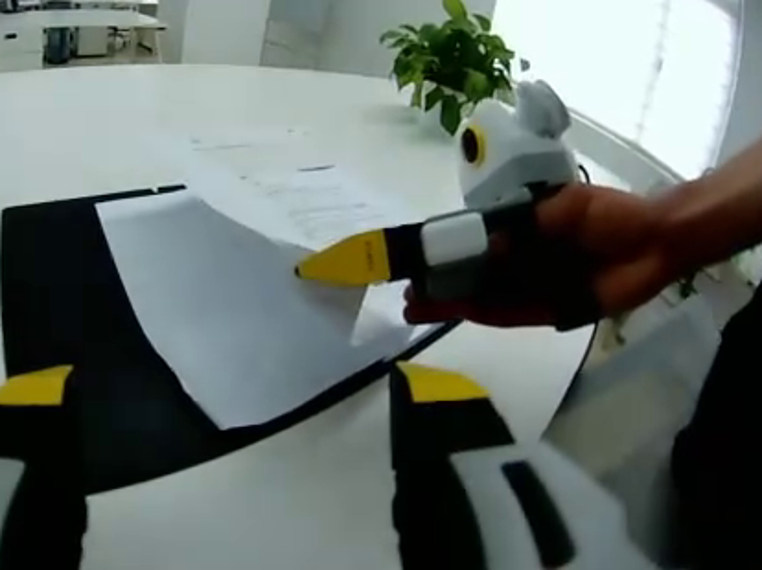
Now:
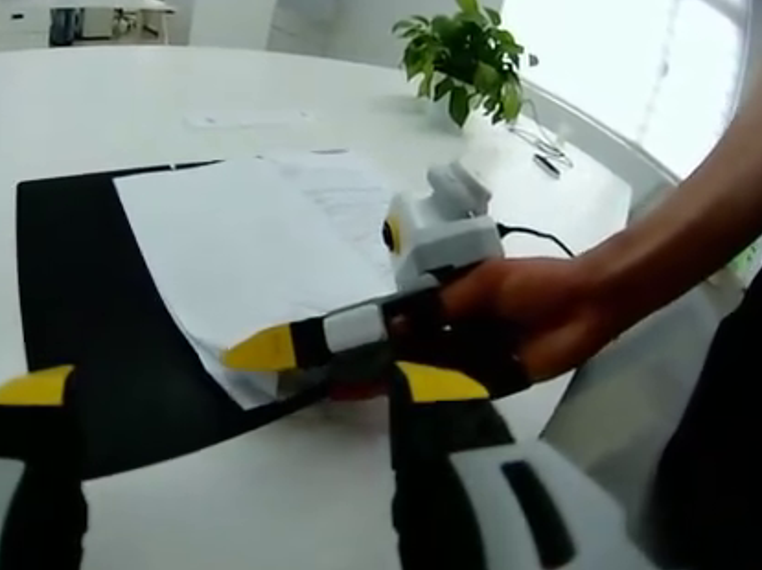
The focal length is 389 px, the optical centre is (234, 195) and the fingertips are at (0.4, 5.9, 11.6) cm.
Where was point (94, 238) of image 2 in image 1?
[76, 264]
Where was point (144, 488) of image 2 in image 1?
[142, 502]
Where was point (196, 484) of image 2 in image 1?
[193, 498]
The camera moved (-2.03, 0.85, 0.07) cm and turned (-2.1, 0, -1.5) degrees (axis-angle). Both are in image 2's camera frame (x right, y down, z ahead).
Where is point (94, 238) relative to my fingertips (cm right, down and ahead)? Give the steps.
Match in image 1: (76, 264)
Lens distortion: too large to triangulate
Estimated depth ≈ 33.3 cm
Right of the camera ≈ -12.6 cm
Down from the camera ≈ 3.9 cm
Offset = (right, down, depth) − fingertips = (-12.6, 3.9, 33.3) − (0.4, 5.9, 11.6) = (-13.0, -2.0, 21.7) cm
Would the fingertips close on that exact spot? no
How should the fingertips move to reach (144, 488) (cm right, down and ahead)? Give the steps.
Match in image 1: (142, 502)
Lens distortion: too large to triangulate
Estimated depth ≈ 16.4 cm
Right of the camera ≈ -5.0 cm
Down from the camera ≈ 16.1 cm
Offset = (right, down, depth) − fingertips = (-5.0, 16.1, 16.4) − (0.4, 5.9, 11.6) = (-5.4, 10.2, 4.8) cm
Would the fingertips close on that exact spot? no
